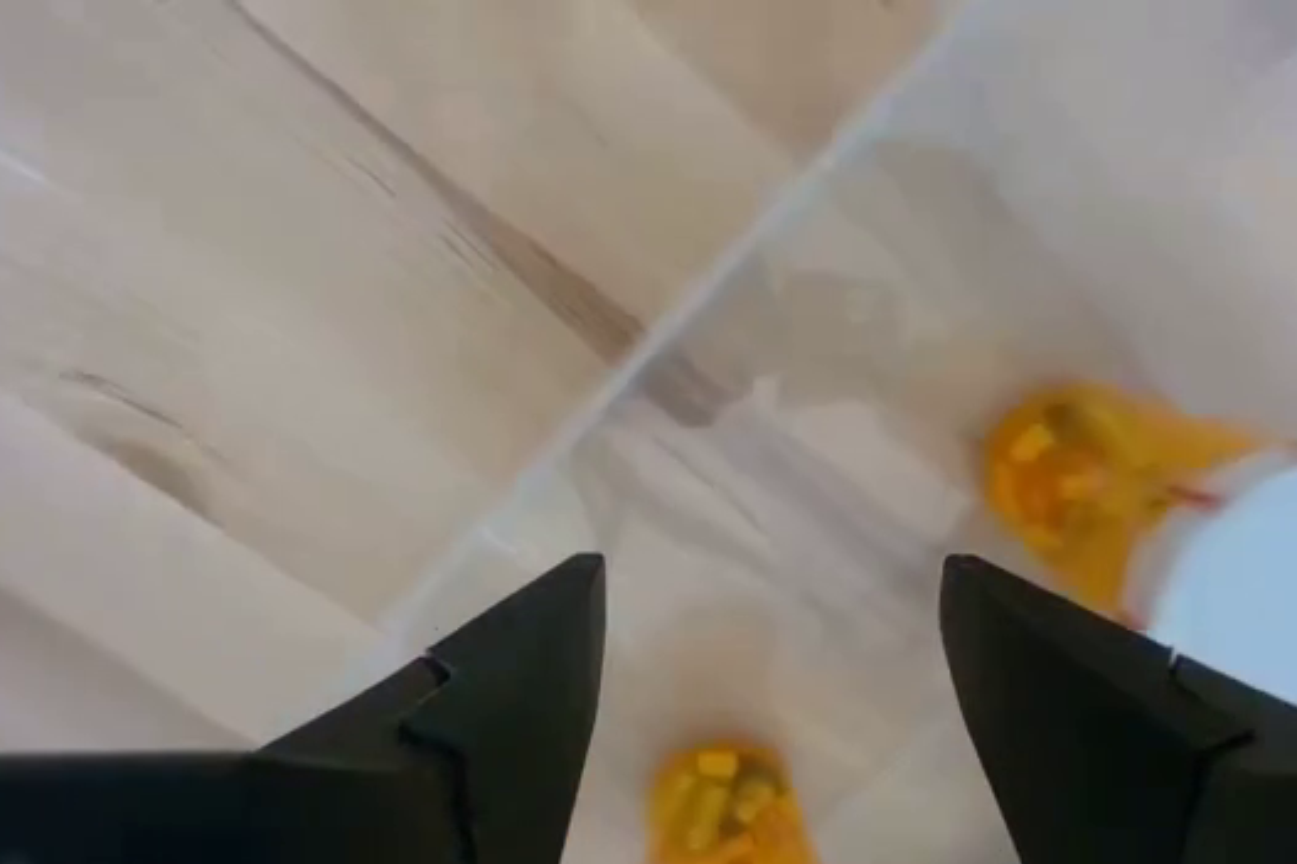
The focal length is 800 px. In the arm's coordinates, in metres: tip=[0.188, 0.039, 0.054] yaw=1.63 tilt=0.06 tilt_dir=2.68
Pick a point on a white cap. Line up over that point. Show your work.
White cap: pixel (1295, 589)
Spot straight below the gripper: (747, 435)
Gap right in the image ~ 0.075 m
Gap up in the image ~ -0.003 m
Image right, in the arm's axes = (cos(yaw), sin(yaw)) = (cos(1.63), sin(1.63)) = (-0.059, 0.998)
Image up, in the arm's axes = (-sin(yaw), cos(yaw)) = (-0.998, -0.059)
Move = gap right * image right + gap up * image up = 0.075 * (-0.059, 0.998) + (-0.003) * (-0.998, -0.059) = (-0.001, 0.075) m
Goal = tip + move = (0.188, 0.039) + (-0.001, 0.075) = (0.187, 0.114) m
Length of the move = sqrt((-0.001)**2 + 0.075**2) = 0.075 m
Lined up to begin with (within 0.02 m)? 0.075 >= 0.02, so no
